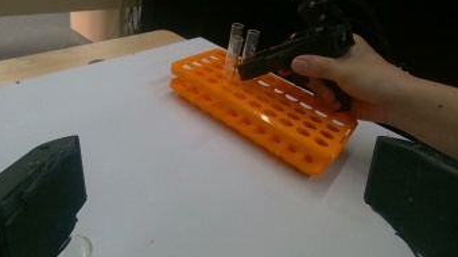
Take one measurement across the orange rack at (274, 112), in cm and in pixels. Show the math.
True size ≈ 24.2 cm
Opposite edges: (185, 58), (340, 151)
Size in pixels = sqrt((340 - 185)^2 + (151 - 58)^2) = 181 px
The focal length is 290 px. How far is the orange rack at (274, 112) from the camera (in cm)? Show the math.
Distance = focal length * true size / size in pixels = 290 * 24.2 / 181 = 38.8 cm
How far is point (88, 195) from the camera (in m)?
0.269
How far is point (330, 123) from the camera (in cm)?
36.7
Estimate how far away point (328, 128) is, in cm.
36.6
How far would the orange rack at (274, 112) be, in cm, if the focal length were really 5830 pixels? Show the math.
Distance = focal length * true size / size in pixels = 5830 * 24.2 / 181 = 779.5 cm
